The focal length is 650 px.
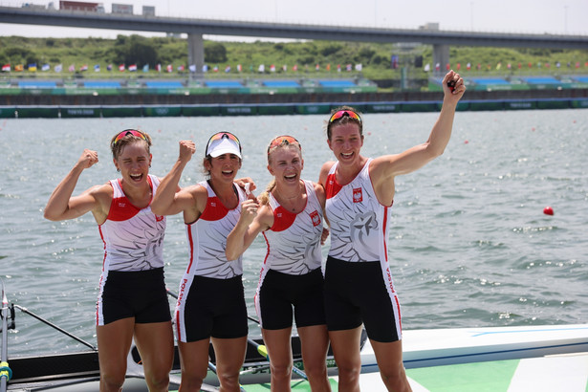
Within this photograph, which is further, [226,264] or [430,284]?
[430,284]

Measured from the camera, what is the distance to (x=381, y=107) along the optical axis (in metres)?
61.5

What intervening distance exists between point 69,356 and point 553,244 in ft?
33.3

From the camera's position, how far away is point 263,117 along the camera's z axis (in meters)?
56.4

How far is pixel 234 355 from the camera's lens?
174 inches

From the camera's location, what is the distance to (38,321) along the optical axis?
30.3 ft

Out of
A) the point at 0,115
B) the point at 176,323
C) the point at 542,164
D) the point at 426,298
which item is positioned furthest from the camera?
the point at 0,115

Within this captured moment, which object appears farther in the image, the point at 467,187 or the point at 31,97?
the point at 31,97

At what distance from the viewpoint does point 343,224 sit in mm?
4465

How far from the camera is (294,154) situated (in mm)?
4449

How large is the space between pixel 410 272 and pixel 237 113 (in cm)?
4650

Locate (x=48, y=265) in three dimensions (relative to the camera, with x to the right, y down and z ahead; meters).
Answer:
(-4.53, 1.28, 12.00)

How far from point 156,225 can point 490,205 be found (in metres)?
14.1

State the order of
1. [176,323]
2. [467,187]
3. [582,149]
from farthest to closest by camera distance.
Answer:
[582,149]
[467,187]
[176,323]

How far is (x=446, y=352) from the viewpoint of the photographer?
6.36 m

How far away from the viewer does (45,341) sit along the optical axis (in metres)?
8.52

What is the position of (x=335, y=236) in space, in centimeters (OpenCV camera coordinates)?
(29, 28, 453)

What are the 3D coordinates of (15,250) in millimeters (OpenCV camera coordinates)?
(-5465, 1061, 12789)

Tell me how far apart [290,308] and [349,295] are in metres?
0.44

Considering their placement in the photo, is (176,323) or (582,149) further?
(582,149)

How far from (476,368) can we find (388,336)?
2272 millimetres

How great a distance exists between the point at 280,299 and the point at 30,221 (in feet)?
41.0

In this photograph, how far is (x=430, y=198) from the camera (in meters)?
18.5
